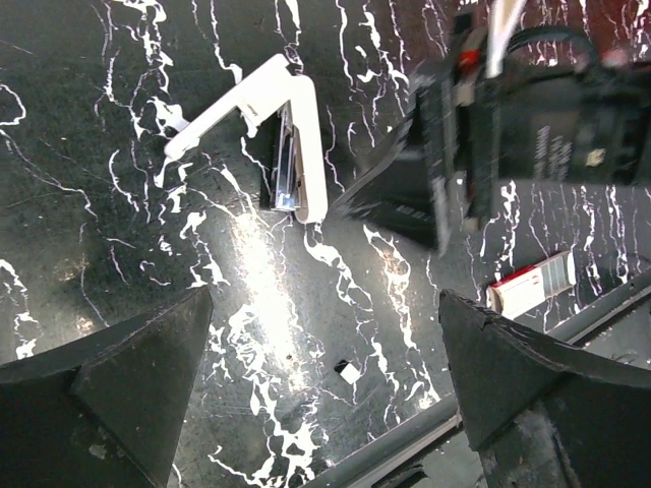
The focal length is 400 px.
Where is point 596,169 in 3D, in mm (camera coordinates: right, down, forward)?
(123, -36, 179)

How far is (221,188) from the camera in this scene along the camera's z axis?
0.924ft

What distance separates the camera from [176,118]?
0.27m

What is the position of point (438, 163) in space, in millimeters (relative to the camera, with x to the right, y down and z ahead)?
(53, -40, 187)

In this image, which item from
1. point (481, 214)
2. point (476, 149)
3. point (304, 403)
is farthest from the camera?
point (304, 403)

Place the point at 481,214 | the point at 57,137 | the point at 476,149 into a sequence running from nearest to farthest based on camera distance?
the point at 476,149 → the point at 481,214 → the point at 57,137

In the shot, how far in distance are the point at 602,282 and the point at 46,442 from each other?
58.3 cm

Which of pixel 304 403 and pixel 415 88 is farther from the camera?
pixel 304 403

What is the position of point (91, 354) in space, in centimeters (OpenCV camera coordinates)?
(-5.0, 2.3, 8.3)

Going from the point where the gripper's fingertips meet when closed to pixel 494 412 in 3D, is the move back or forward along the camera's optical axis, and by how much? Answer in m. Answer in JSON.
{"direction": "back", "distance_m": 0.049}

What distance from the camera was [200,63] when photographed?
27.2 cm

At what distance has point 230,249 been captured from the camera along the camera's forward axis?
0.940 feet

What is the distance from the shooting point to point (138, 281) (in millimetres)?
260

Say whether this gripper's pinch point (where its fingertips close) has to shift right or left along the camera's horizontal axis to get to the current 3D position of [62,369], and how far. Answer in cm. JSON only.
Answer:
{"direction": "left", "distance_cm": 4.7}

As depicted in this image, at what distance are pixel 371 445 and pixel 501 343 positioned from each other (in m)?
0.30

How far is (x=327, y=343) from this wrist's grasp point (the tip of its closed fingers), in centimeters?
18.5

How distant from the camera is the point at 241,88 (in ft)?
0.84

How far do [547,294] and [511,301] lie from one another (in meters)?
0.06

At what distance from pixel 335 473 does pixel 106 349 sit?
306mm

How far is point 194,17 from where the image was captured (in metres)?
0.27

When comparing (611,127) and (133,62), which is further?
(133,62)

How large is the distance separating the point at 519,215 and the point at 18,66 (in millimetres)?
434

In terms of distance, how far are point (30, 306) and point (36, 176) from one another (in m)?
0.08

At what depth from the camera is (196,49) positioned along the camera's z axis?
0.27m

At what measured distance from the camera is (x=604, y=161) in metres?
0.17

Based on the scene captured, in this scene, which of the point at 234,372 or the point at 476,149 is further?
the point at 234,372

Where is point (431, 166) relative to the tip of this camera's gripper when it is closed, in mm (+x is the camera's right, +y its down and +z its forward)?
(52, -59, 41)
